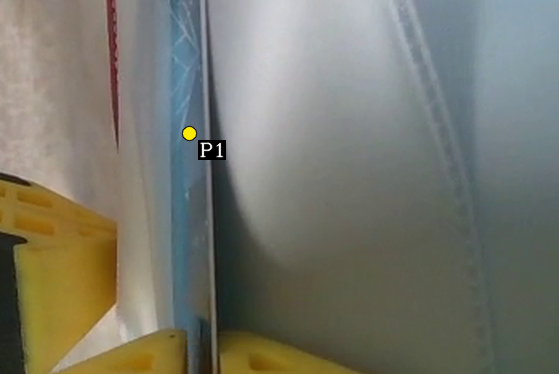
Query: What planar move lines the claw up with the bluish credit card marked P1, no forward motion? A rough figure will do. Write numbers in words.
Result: left: zero inches, up: one inch
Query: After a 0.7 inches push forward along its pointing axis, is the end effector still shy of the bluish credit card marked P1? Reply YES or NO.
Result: YES
